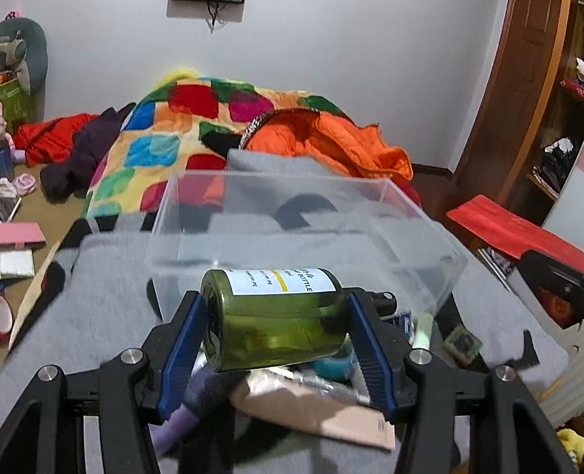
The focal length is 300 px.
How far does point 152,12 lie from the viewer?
1170 millimetres

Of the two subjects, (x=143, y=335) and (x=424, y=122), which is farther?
(x=424, y=122)

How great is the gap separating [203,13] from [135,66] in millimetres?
492

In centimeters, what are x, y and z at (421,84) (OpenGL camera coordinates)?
(94.0, 107.6, -183.6)

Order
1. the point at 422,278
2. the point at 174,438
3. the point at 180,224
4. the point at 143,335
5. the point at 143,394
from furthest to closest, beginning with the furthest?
the point at 180,224, the point at 422,278, the point at 143,335, the point at 174,438, the point at 143,394

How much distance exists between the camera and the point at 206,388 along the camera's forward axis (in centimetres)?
15.4

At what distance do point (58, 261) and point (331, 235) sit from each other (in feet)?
1.089

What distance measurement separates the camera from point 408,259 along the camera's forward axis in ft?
1.064

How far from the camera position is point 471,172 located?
212.9 cm

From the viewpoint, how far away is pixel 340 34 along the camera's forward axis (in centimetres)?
151.6

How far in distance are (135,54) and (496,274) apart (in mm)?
2299

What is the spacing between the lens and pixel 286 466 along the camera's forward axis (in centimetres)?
14.8

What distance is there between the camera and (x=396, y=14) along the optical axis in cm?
145.8

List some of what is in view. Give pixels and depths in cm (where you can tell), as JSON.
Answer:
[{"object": "tan flat packet", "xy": [316, 415], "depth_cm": 17.6}, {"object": "grey blanket", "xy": [119, 277], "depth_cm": 25.5}, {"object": "green bottle", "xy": [272, 321], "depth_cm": 10.3}, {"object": "clear plastic box", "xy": [307, 237]}]

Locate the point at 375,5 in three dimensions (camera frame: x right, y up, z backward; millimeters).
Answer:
(531, 1400, -1405)

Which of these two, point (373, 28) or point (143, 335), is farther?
point (373, 28)

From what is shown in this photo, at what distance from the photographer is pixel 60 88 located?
4.098 ft

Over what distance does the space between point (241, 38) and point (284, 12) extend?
11.48 inches
